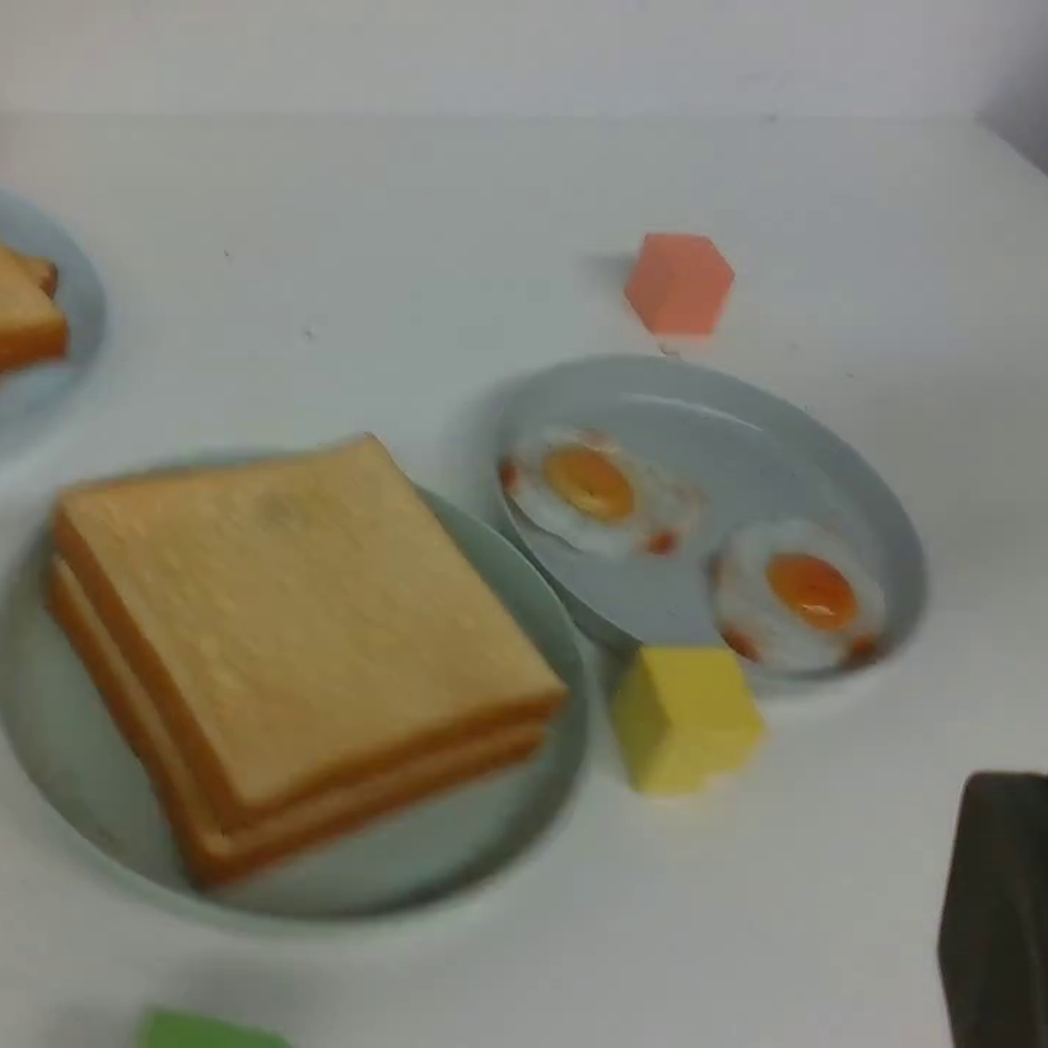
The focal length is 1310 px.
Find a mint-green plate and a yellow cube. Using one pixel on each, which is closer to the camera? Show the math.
Mint-green plate: pixel (74, 772), depth ≈ 36.8 cm
Yellow cube: pixel (686, 715), depth ≈ 41.7 cm
Depths: 36.8 < 41.7
Answer: mint-green plate
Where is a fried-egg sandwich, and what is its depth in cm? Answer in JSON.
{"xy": [294, 642], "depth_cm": 37.5}
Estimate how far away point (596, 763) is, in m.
0.436
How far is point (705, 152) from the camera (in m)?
0.839
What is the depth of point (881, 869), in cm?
44.2
